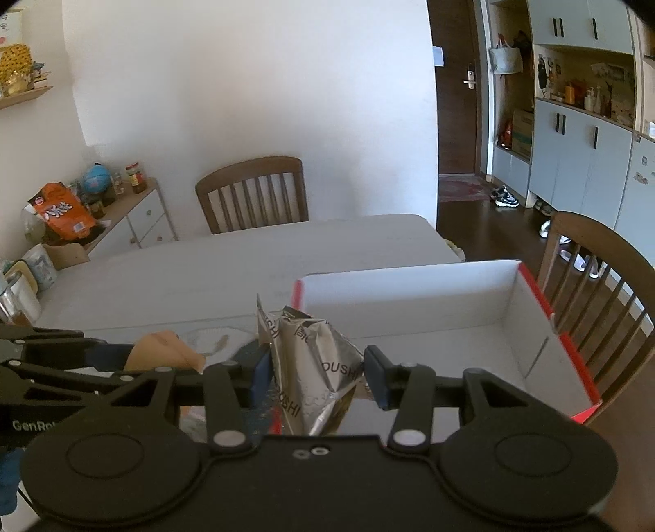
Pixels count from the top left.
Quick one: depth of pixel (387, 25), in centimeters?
Its depth is about 87.0 centimeters.
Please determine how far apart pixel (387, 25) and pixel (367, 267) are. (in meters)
approx 1.051 meters
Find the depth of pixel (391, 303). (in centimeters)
Estimated at 36.1 centimeters.
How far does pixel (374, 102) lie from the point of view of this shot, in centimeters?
Pixel (374, 102) sits about 107.7 centimeters away.
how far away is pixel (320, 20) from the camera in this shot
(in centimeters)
It's about 86.0 centimeters away.
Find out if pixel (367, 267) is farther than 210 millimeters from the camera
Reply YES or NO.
YES
